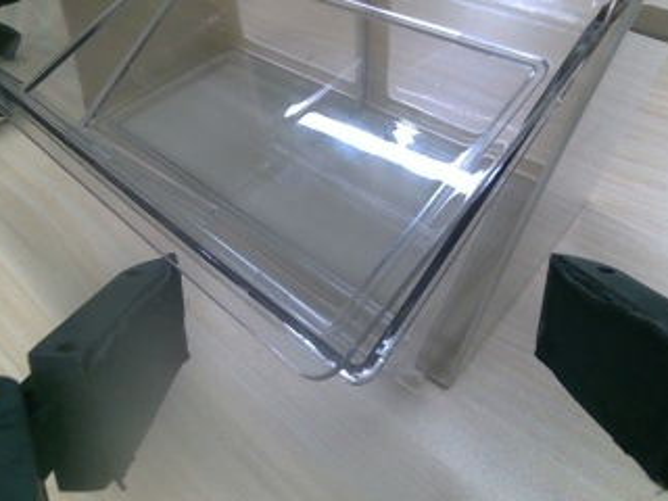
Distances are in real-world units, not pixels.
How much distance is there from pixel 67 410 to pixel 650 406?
0.089 meters

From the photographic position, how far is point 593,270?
0.286ft

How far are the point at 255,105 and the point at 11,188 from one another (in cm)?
15.2

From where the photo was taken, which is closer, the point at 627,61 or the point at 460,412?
the point at 627,61

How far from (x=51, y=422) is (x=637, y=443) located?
0.301 feet

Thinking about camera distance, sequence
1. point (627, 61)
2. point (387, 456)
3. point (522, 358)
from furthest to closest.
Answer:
point (522, 358) → point (387, 456) → point (627, 61)

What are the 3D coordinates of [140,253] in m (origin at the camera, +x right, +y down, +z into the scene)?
(-0.095, 0.001, 0.221)

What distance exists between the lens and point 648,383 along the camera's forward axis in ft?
0.237

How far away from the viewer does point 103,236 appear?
0.229 metres

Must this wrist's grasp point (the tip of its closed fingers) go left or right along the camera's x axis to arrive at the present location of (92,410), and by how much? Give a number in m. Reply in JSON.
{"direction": "left", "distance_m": 0.041}

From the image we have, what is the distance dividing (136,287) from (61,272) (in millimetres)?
167

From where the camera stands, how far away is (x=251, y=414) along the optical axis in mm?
168

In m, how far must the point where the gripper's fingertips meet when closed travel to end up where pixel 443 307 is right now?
0.054

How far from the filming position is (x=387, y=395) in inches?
6.70

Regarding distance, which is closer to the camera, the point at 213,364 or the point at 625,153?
the point at 213,364

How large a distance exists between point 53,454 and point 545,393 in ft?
0.521

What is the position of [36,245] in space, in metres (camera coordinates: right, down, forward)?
(-0.153, -0.003, 0.228)

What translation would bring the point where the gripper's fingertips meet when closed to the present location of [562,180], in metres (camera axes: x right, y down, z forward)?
(0.059, -0.026, 0.017)

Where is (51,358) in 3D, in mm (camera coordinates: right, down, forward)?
(-39, 15, 61)

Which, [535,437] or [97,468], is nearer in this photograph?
[97,468]

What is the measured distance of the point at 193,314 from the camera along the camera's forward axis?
0.197 metres

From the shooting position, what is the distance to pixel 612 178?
236mm

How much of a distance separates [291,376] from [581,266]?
0.119 m

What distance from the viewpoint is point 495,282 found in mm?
136

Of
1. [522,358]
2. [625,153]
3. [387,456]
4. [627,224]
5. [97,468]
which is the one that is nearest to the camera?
[97,468]

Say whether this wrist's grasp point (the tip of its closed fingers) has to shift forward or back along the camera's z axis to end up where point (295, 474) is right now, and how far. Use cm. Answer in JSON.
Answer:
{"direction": "forward", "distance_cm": 4.2}

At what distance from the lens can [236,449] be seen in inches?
6.31
